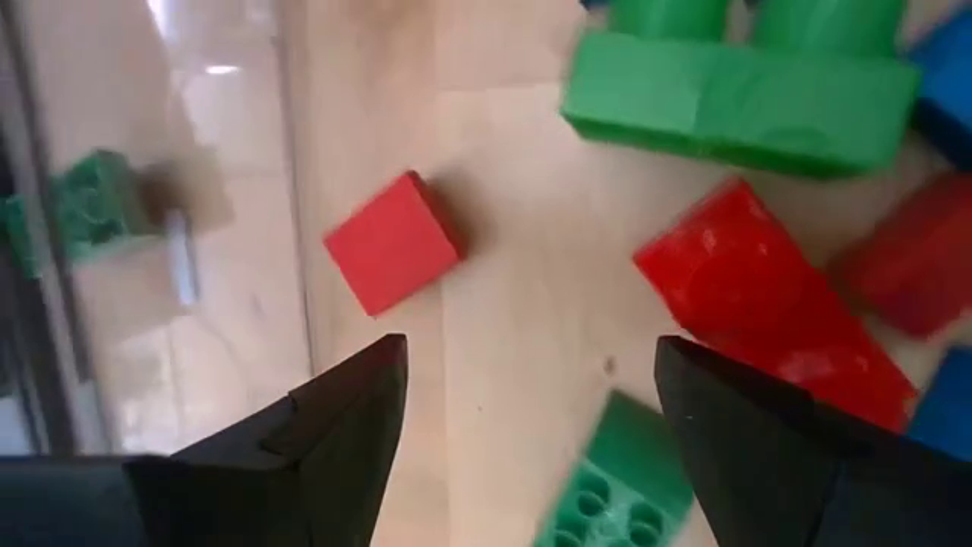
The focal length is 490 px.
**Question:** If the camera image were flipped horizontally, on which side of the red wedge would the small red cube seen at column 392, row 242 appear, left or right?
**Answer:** right

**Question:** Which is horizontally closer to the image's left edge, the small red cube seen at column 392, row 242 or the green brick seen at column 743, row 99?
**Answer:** the small red cube

